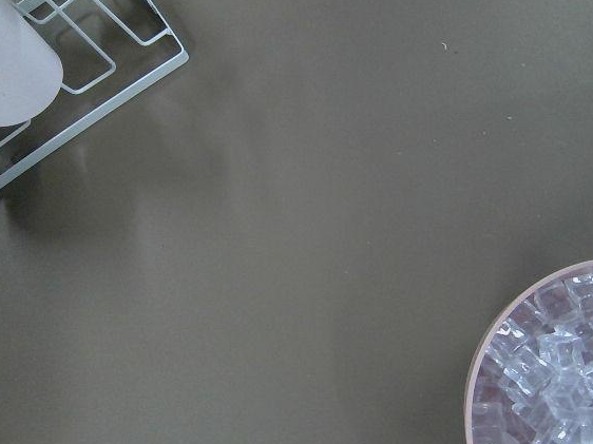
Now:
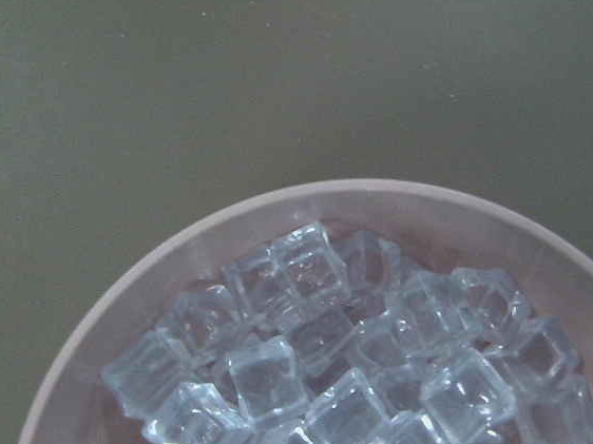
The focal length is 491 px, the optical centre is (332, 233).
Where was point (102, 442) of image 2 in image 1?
[483, 372]
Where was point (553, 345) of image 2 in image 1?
out of view
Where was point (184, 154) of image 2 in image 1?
[467, 218]
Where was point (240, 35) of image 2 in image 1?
[504, 149]
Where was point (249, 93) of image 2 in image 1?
[508, 185]
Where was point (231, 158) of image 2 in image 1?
[496, 224]
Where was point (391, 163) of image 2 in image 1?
[592, 237]
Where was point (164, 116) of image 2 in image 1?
[456, 194]
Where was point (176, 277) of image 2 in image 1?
[536, 295]
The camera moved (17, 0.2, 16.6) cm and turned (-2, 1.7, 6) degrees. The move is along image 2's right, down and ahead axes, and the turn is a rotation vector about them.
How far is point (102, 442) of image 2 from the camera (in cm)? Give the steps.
Same point in image 1: (483, 372)
Lens distortion: small
Corrected for the turn = (483, 372) rotated by (2, -1.7, -6) degrees = (479, 337)
Parallax in x = 479 - 102 = 377 px
Pixels from centre = 479 - 332 = 147 px
Depth = (focal length * move right - pixels from centre * move ahead) / parallax = (491 * 17 - 147 * 16.6) / 377 = (8347 - 2440.2) / 377 = 5906.8 / 377 = 15.7 cm
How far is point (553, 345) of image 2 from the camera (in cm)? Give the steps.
Same point in image 1: out of view, so can't triangulate
Depth ≈ 16.9 cm
